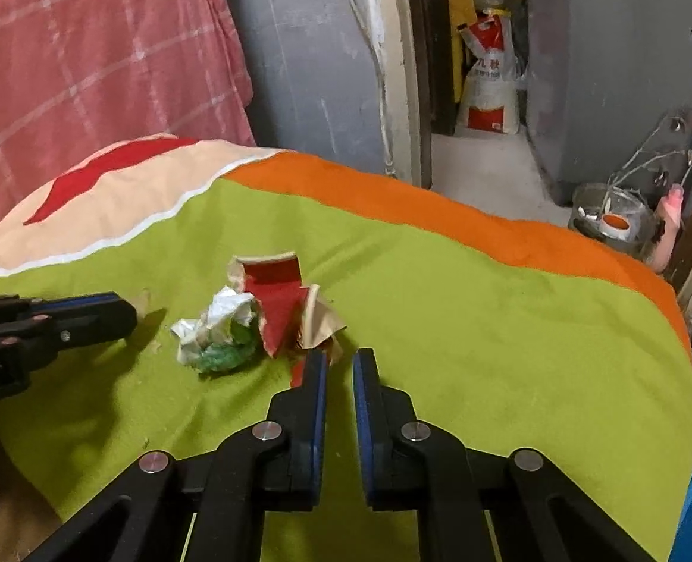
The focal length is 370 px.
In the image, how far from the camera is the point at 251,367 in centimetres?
15.0

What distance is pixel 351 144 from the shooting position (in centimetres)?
61.5

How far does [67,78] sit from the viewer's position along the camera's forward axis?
0.786 feet

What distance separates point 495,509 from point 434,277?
0.402 feet

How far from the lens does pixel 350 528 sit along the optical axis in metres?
0.104

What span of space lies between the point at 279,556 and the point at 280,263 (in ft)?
0.356

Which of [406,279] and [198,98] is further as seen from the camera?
[198,98]

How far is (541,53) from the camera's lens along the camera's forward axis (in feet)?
2.740

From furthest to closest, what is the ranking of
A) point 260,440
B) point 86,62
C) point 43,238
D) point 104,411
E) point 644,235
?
point 644,235 → point 86,62 → point 43,238 → point 104,411 → point 260,440

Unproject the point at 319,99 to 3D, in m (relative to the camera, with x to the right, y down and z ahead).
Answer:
(-0.044, -0.307, 0.566)

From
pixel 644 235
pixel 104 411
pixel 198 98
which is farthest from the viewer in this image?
pixel 644 235

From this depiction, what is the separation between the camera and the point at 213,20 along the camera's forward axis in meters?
0.397

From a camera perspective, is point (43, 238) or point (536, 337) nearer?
point (536, 337)

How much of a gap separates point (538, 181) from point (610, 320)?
1.065 meters

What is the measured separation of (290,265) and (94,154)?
289mm

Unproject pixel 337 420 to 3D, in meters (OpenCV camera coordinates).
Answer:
(-0.003, 0.053, 0.133)

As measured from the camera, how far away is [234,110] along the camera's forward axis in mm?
489

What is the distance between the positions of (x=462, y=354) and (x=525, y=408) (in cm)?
3.6

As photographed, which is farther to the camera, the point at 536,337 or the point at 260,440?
the point at 536,337

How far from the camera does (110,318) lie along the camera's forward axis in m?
0.140

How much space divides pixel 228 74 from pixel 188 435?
0.506 meters

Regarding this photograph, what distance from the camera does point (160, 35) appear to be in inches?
12.93

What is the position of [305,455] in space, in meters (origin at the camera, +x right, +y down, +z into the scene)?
(-0.008, 0.037, 0.071)
